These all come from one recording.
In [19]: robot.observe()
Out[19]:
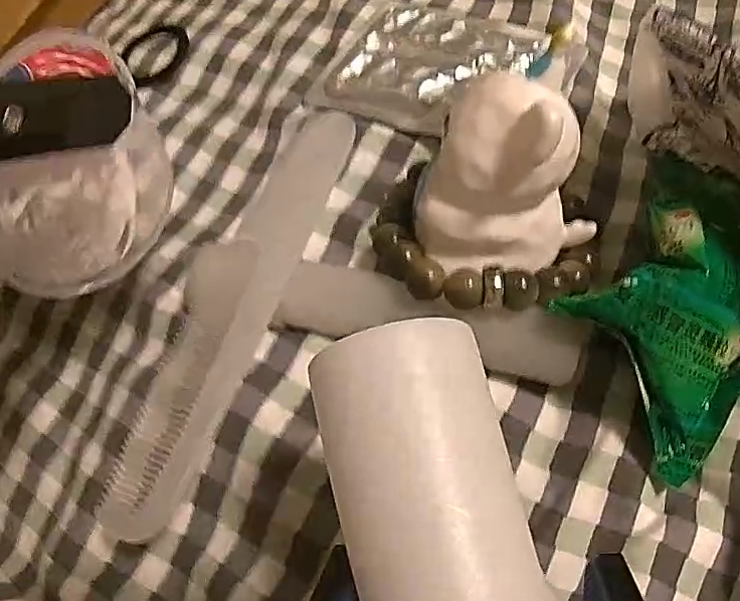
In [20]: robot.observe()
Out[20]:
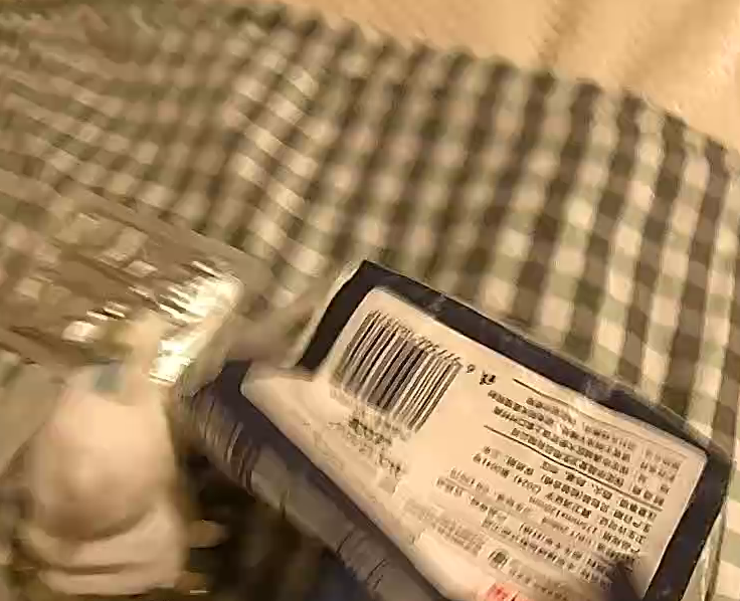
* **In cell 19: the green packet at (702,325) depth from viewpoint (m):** 0.152
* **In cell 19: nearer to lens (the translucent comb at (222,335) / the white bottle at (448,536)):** white bottle
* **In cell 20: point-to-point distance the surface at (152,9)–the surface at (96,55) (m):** 0.040
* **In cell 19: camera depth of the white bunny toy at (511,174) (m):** 0.163
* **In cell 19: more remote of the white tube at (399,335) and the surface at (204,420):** surface at (204,420)
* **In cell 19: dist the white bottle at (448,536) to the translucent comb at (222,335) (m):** 0.113
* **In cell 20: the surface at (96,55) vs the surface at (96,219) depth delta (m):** 0.059
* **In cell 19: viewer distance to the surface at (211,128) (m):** 0.245
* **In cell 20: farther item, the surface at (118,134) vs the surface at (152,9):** surface at (152,9)
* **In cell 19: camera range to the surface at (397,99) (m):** 0.224
